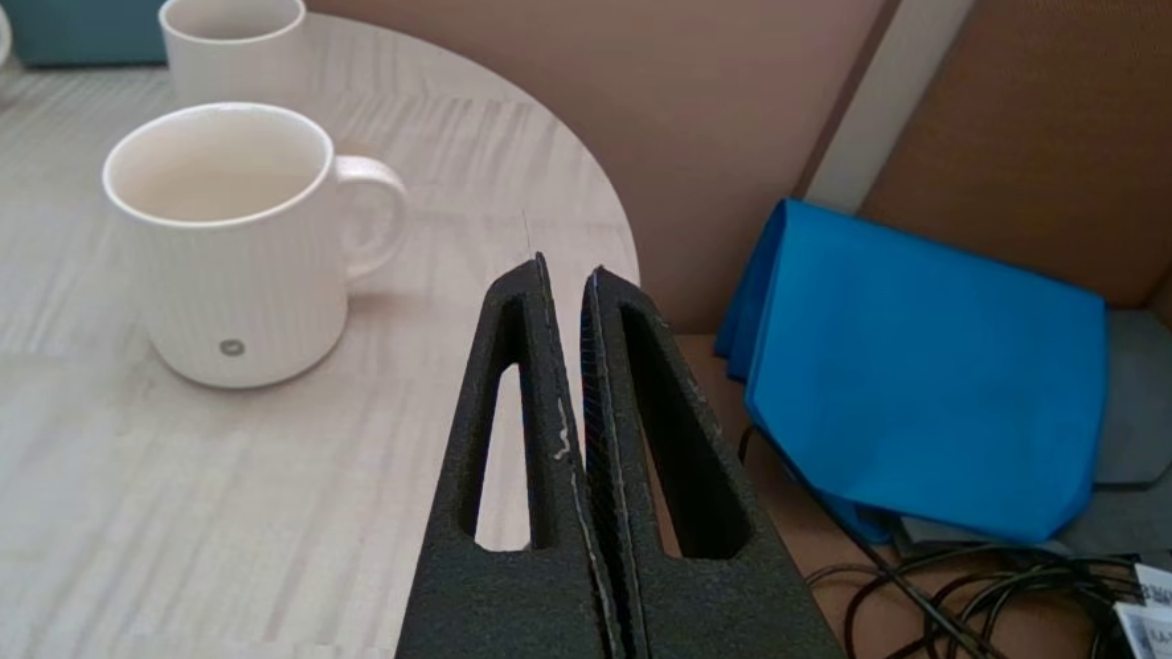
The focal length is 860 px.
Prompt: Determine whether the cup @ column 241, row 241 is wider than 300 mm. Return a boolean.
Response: false

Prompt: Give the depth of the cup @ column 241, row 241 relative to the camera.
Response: From the lens, the cup @ column 241, row 241 is about 327 mm away.

